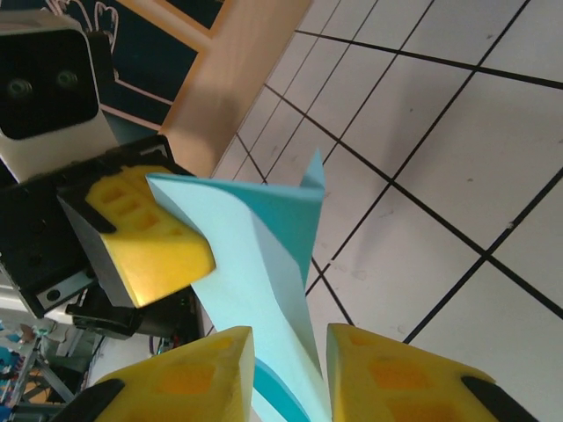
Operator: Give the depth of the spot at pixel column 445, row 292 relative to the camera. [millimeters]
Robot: 210 mm
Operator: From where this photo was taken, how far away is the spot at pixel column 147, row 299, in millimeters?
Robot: 135 mm
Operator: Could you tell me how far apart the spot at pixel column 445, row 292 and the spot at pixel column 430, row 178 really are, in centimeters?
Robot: 8.3 cm
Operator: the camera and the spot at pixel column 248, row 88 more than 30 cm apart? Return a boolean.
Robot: True
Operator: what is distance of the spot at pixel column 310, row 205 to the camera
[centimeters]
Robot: 10.0 cm
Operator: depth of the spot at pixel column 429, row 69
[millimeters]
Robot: 288 mm
